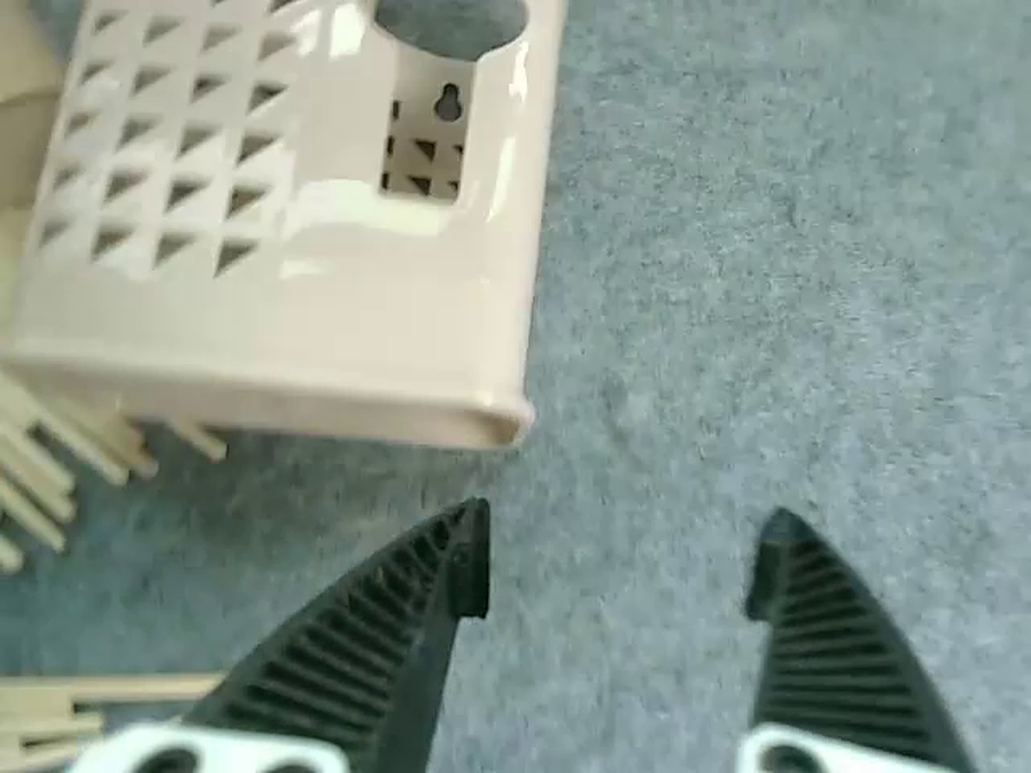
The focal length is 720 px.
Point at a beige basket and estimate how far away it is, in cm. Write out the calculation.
Position in the image: (306, 210)
Edges: (39, 185), (540, 227)
Span in the image = √((540 − 39)² + (227 − 185)²) = 503 px
True span ≈ 13.5 cm
Depth = focal length × true span ÷ span in the image = 720 × 13.5 ÷ 503 = 19.3 cm
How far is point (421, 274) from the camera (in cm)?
19.5
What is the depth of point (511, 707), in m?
0.233
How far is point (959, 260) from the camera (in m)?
0.281
